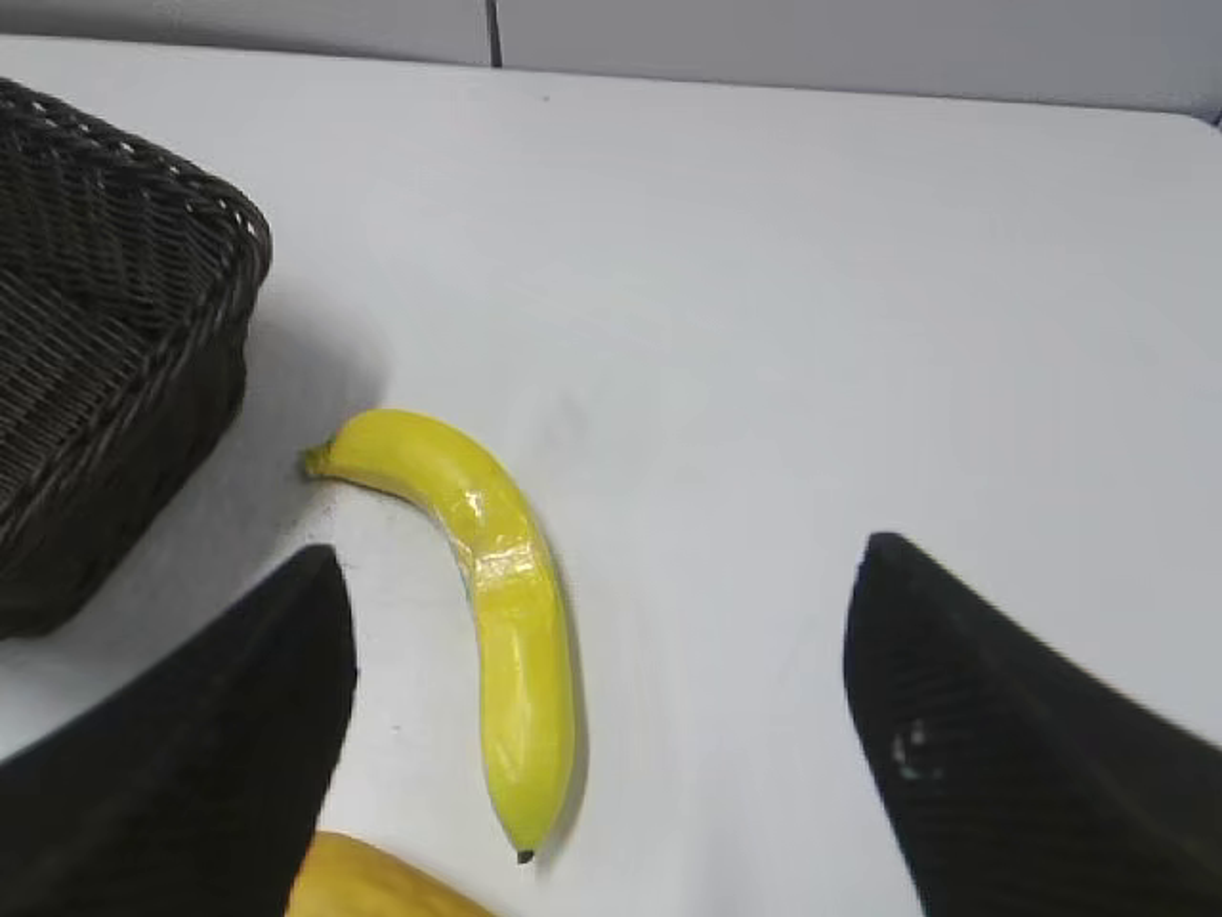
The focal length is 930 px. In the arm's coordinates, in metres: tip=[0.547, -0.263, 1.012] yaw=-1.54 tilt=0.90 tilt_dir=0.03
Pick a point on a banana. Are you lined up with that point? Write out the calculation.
Banana: pixel (501, 612)
Spot straight below the gripper: (597, 799)
Gap right in the picture: about -0.032 m
Gap up in the picture: about 0.056 m
Picture right, in the arm's axes = (cos(yaw), sin(yaw)) = (cos(-1.54), sin(-1.54)) = (0.031, -1.000)
Picture up, in the arm's axes = (-sin(yaw), cos(yaw)) = (1.000, 0.031)
Move = gap right * picture right + gap up * picture up = -0.032 * (0.031, -1.000) + 0.056 * (1.000, 0.031) = (0.055, 0.034) m
Goal = tip + move = (0.547, -0.263) + (0.055, 0.034) = (0.602, -0.229) m
Length of the move = sqrt(0.055^2 + 0.034^2) = 0.065 m
Lined up (within 0.02 m)? 0.065 >= 0.02, so no
